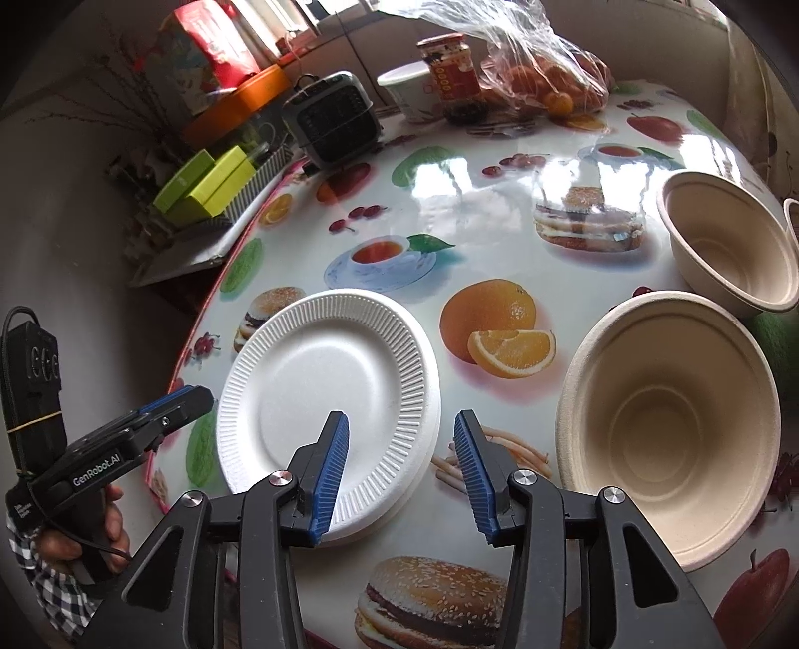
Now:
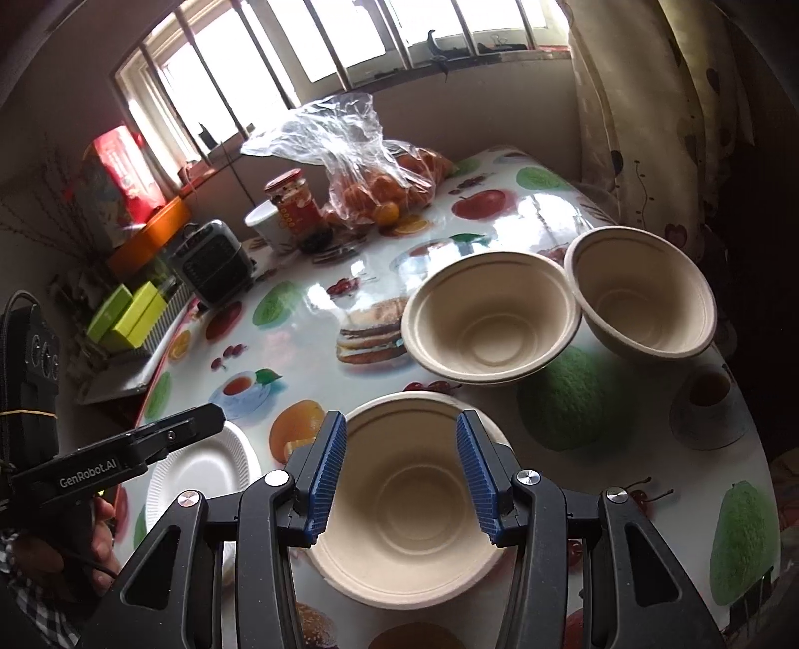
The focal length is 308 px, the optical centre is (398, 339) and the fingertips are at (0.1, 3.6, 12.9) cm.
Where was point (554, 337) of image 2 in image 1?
[771, 285]
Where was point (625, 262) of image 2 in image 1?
out of view
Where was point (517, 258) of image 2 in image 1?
[738, 193]
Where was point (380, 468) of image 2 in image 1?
[625, 385]
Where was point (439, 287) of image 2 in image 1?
[677, 190]
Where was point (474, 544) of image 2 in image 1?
[716, 491]
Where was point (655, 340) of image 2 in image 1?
out of view
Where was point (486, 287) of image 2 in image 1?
[708, 210]
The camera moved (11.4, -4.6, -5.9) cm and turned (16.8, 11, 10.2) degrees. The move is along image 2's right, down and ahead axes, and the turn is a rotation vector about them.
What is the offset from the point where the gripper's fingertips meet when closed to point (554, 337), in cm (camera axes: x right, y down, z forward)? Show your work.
Same point in image 1: (771, 285)
Lens distortion: too large to triangulate
Depth ~ 19.9 cm
Right of the camera ~ 11.1 cm
Down from the camera ~ -0.2 cm
Offset = (right, down, depth) - fingertips = (11.1, -0.2, 19.9) - (0.1, 3.6, 12.9) = (11.0, -3.8, 7.0) cm
Between the fingers? no
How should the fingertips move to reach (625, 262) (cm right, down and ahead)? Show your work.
Same point in image 1: out of view, so can't triangulate
Depth ~ 20.4 cm
Right of the camera ~ 19.3 cm
Down from the camera ~ -6.6 cm
Offset = (right, down, depth) - fingertips = (19.3, -6.6, 20.4) - (0.1, 3.6, 12.9) = (19.2, -10.2, 7.5) cm
Between the fingers? no
